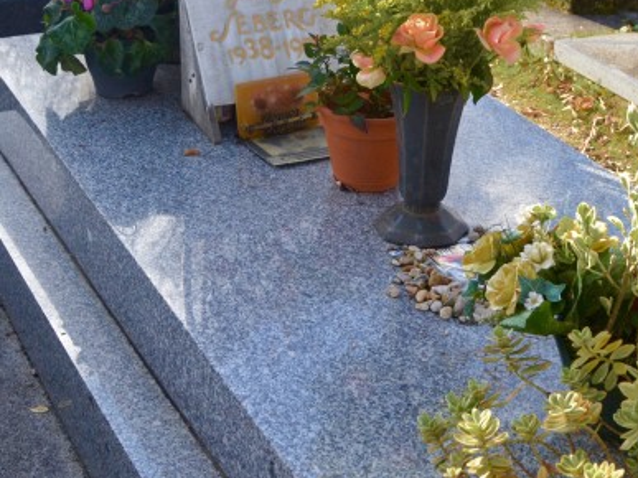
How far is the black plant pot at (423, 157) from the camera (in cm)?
281.4
